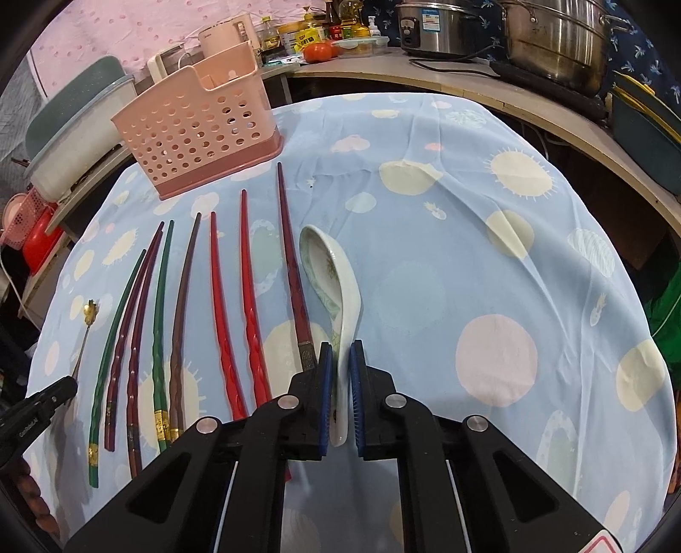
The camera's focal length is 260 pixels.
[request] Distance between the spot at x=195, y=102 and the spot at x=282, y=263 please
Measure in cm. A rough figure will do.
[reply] 21cm
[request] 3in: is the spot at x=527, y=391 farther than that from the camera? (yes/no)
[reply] yes
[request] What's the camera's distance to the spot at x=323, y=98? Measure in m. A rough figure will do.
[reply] 0.32m
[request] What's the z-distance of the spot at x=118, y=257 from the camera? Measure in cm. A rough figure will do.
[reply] 23cm
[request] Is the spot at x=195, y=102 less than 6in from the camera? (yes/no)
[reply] no
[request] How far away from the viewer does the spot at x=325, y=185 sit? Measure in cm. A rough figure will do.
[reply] 21cm
